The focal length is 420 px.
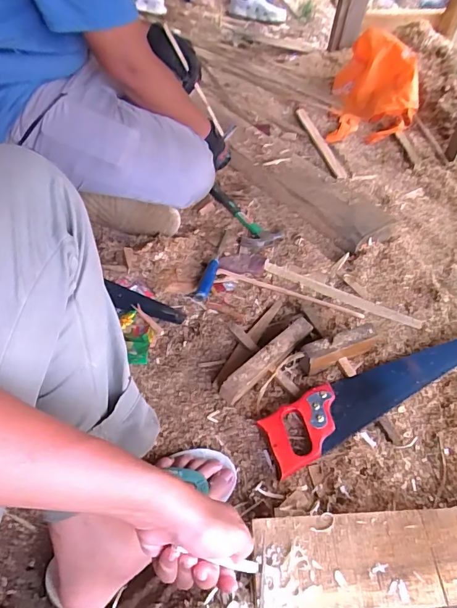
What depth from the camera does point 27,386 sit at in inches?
14.35

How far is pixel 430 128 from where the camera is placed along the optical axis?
1.184 metres

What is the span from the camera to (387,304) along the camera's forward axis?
799 millimetres

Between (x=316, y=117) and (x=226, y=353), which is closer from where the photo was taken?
(x=226, y=353)

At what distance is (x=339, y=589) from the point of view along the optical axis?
1.549 ft

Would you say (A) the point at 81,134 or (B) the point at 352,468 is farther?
(A) the point at 81,134

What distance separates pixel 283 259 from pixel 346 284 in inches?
5.36

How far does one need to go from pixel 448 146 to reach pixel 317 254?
58.0cm

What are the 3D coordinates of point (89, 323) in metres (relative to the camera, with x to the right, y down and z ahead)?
(-0.135, 0.019, 0.410)

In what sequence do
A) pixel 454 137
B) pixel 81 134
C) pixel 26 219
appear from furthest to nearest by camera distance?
pixel 454 137 → pixel 81 134 → pixel 26 219

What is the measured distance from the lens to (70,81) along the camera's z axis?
831 millimetres

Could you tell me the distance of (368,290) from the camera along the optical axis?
0.820 metres

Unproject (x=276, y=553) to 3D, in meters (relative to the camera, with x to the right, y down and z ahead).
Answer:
(0.056, 0.290, 0.492)

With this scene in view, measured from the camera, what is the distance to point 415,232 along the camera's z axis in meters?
0.971

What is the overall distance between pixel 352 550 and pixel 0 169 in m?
0.544

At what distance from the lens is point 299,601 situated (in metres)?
0.467

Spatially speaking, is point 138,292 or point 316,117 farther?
point 316,117

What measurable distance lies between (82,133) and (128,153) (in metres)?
0.098

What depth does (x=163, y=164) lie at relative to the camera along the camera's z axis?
815 millimetres

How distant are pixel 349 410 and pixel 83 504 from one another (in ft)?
1.471

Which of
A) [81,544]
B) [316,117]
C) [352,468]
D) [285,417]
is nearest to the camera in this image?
[81,544]

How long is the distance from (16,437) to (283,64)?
1592 mm

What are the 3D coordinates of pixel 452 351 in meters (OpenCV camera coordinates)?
(0.374, 0.079, 0.706)
